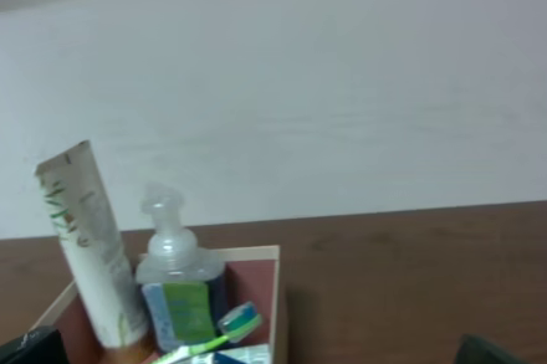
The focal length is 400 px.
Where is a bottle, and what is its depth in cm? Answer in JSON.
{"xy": [180, 268], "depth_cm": 33.1}
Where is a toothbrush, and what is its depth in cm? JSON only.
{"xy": [241, 319], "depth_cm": 34.8}
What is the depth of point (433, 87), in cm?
54.2
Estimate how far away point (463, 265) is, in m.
0.466
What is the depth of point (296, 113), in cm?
57.4
